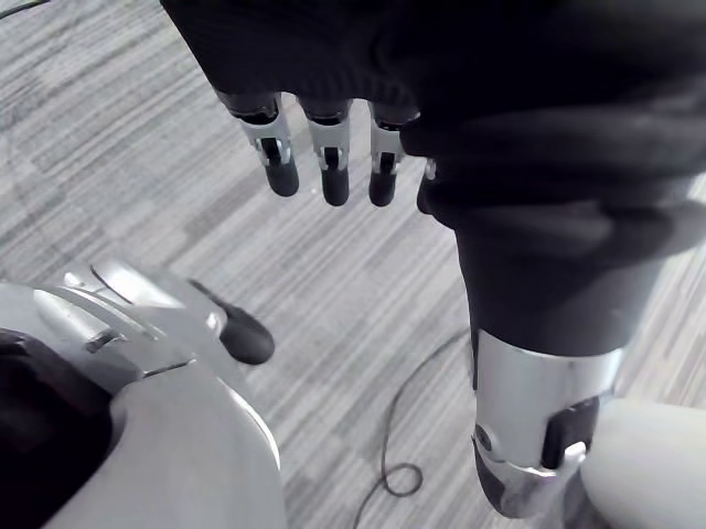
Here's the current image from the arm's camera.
Q1. how much further back is the spot at <139, 97> compared to the spot at <548, 300>
A1. By about 0.498 m.

Q2. How far is the spot at <414, 291> from me, looking through this camera?
A2. Somewhere near 0.709 m.

Q3. Which is closer: the spot at <266, 233>, the spot at <630, 135>?
A3. The spot at <630, 135>, by the look of it.

Q4. What distance separates the spot at <410, 354> from the camera?
A4. It's roughly 0.704 m from the lens.

Q5. Where along the depth axis is the spot at <130, 108>, counting from the camera?
A5. Close to 0.551 m.

Q6. distance from the spot at <139, 97> to the spot at <630, 135>?
A6. 0.718 m

Q7. If I drew a straight line from the spot at <130, 108> to the spot at <266, 233>, how long would it be?
A7. That's roughly 0.300 m.

